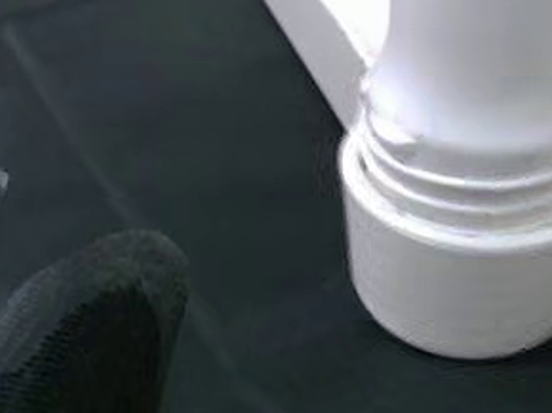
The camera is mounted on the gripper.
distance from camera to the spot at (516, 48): 12.2 cm
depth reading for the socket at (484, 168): 13.2 cm
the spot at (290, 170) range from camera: 21.3 cm
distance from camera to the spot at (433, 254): 14.1 cm
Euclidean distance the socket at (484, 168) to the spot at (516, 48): 2.2 cm
